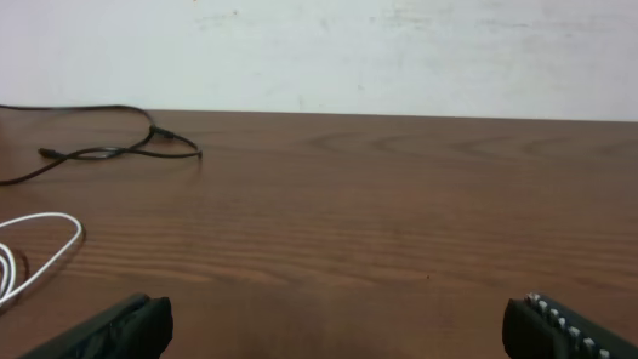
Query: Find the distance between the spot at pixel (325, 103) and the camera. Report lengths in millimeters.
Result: 600 mm
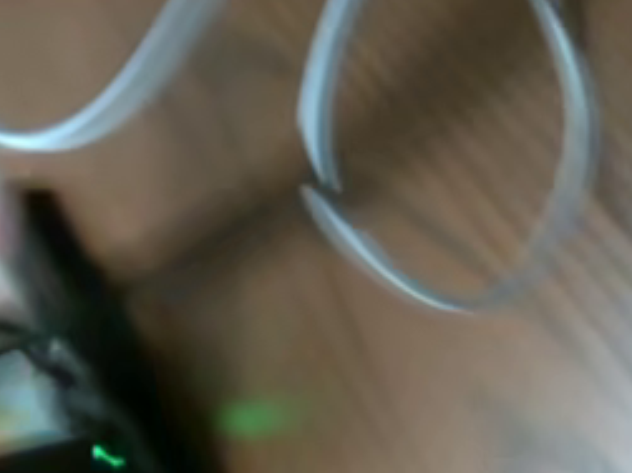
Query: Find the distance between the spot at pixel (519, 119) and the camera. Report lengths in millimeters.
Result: 217 mm
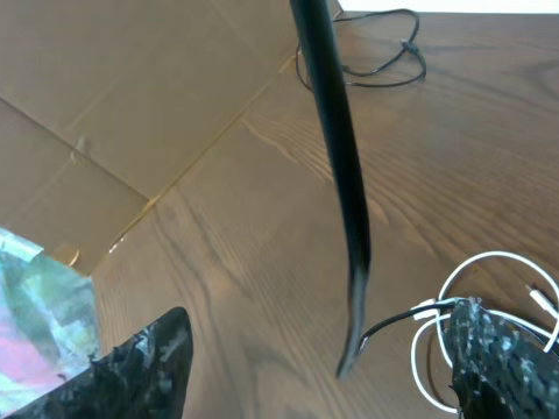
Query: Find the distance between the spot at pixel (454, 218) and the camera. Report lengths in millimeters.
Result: 379 mm
